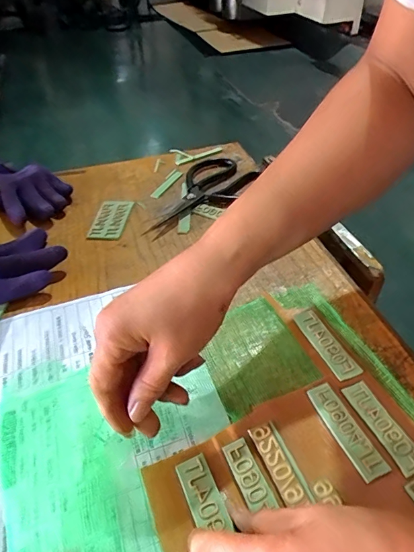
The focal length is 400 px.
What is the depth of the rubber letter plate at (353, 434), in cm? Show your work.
Edge pixels: (315, 386), (379, 477)
Actual size ≈ 8.1 cm
Apparent size = √((379 − 315)² + (477 − 386)²) = 111 px
Depth = focal length × actual size ÷ apparent size = 400 × 8.1 ÷ 111 = 29.2 cm
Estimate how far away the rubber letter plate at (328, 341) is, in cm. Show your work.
Edge pixels: (298, 312), (352, 378)
Actual size ≈ 7.4 cm
Apparent size = √((352 − 298)² + (378 − 312)²) = 85 px
Depth = focal length × actual size ÷ apparent size = 400 × 7.4 ÷ 85 = 34.8 cm
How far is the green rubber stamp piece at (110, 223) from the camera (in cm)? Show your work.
Edge pixels: (86, 238), (133, 201)
Actual size ≈ 7.4 cm
Apparent size = √((133 − 86)² + (238 − 201)²) = 60 px
Depth = focal length × actual size ÷ apparent size = 400 × 7.4 ÷ 60 = 49.3 cm
